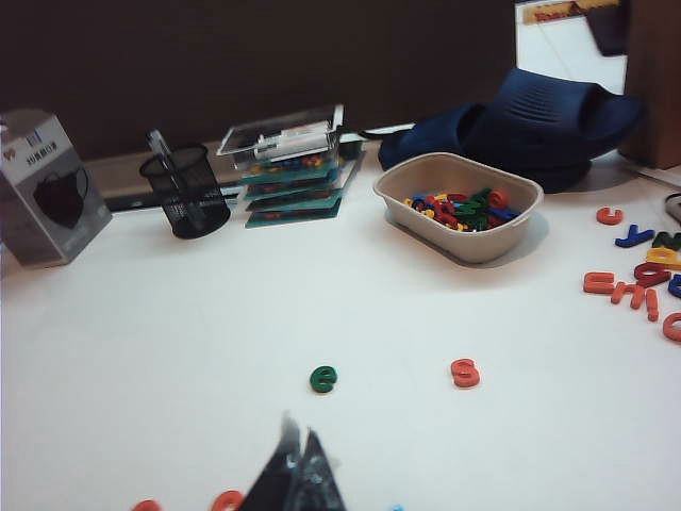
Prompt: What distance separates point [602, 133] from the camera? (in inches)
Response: 19.7

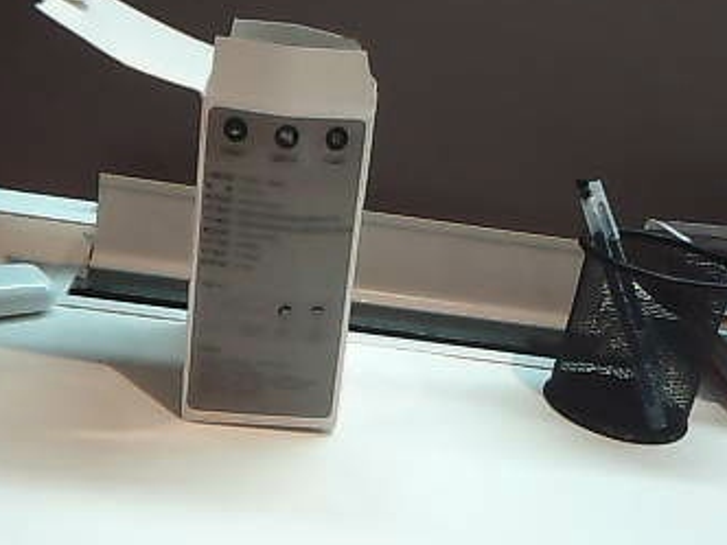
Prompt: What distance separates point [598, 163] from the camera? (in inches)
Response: 28.8

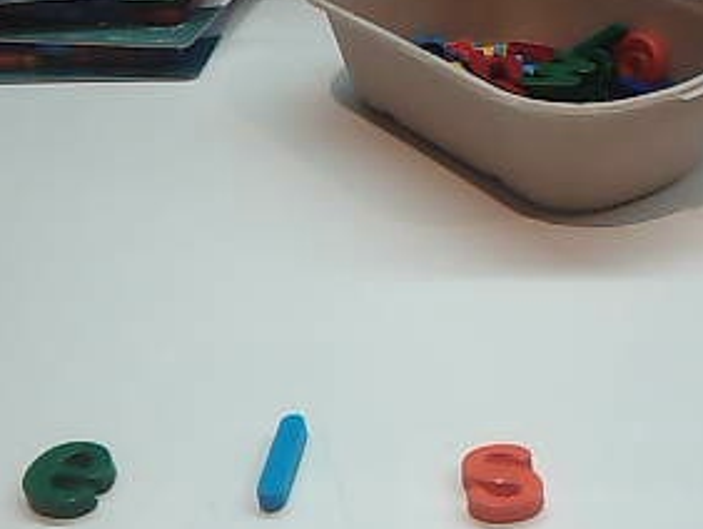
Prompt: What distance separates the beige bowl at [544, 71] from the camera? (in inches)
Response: 17.6

